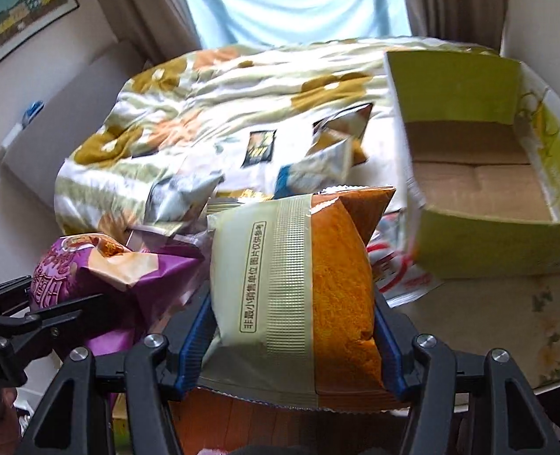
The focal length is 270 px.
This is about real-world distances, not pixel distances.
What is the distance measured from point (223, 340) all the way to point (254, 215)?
0.046m

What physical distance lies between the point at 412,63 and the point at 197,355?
0.437m

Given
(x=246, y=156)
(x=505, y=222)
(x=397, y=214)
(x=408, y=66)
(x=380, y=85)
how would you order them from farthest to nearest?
(x=380, y=85), (x=246, y=156), (x=408, y=66), (x=397, y=214), (x=505, y=222)

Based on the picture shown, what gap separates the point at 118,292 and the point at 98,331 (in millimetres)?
24

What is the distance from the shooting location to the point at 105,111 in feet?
3.476

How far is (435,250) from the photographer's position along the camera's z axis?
197 millimetres

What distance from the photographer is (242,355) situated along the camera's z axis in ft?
0.249

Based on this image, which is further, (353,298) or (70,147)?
(70,147)

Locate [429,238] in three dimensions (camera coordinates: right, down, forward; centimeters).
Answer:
(11.7, 1.0, 18.9)

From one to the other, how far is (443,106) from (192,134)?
841 mm

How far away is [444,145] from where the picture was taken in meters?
0.341

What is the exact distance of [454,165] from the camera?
1.038 feet

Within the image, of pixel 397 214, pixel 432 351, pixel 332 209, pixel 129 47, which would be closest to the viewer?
pixel 432 351

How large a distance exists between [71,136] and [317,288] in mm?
1335

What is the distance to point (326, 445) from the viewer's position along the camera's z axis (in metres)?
0.710

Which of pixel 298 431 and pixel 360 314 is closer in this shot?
pixel 360 314

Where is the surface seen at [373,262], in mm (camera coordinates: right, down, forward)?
(76, 29, 209)

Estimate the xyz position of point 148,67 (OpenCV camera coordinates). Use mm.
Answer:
(-842, -997, 1334)

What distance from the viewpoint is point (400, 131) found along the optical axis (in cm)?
22.5

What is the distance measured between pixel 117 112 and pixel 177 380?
49.31 inches

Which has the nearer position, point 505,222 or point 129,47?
point 505,222

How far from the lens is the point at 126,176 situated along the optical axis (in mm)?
857

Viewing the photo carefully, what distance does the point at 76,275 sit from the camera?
104 millimetres
